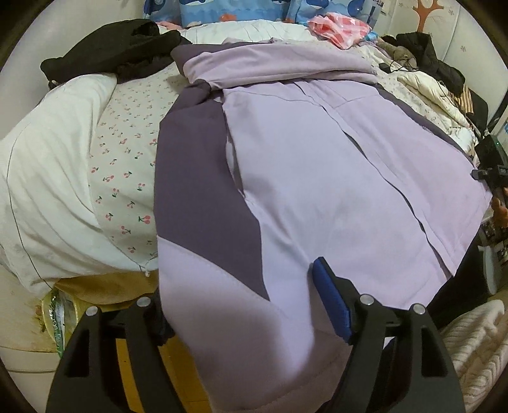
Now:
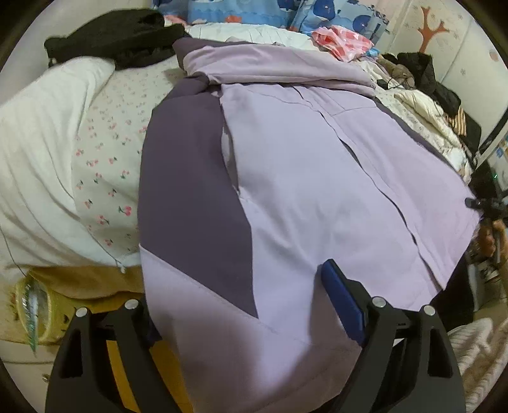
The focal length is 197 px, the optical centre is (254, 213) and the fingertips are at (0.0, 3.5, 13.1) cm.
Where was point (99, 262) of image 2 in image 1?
[123, 269]
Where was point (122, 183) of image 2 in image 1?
[139, 195]
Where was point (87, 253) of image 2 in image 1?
[112, 262]
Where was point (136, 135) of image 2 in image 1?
[147, 148]
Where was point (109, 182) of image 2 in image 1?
[126, 195]
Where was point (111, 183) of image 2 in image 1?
[129, 196]
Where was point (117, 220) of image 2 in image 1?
[138, 229]
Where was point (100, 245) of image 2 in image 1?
[123, 253]
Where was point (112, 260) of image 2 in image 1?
[136, 265]
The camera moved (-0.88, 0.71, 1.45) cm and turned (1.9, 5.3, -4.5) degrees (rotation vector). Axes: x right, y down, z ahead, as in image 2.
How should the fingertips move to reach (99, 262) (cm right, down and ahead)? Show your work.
In image 1: (123, 269)
Lens distortion: too large to triangulate
Depth by eye ≈ 22.8 cm
Right of the camera ≈ -24.2 cm
Down from the camera ≈ 7.7 cm
Offset = (right, down, depth) - fingertips = (-24.2, 7.7, 22.8) - (0.0, 3.5, 13.1) = (-24.2, 4.2, 9.7) cm
Between the fingers? no
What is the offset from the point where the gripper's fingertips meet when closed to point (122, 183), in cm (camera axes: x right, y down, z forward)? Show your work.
In image 1: (139, 195)
Lens distortion: too large to triangulate
Depth by eye ≈ 20.4 cm
Right of the camera ≈ -16.5 cm
Down from the camera ≈ -3.7 cm
Offset = (right, down, depth) - fingertips = (-16.5, -3.7, 20.4) - (0.0, 3.5, 13.1) = (-16.5, -7.2, 7.3) cm
Between the fingers? no
